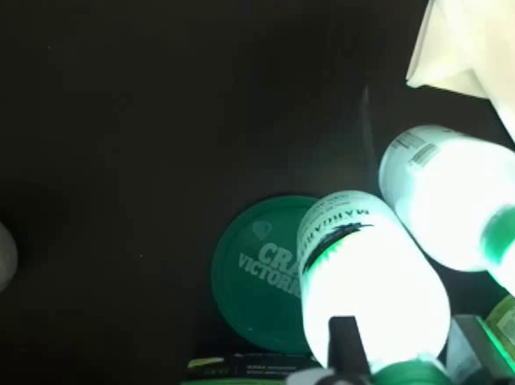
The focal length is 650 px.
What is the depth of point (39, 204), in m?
0.334
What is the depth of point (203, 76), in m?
0.315
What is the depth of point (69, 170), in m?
0.329
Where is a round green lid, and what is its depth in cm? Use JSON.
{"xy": [254, 273], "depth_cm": 34.2}
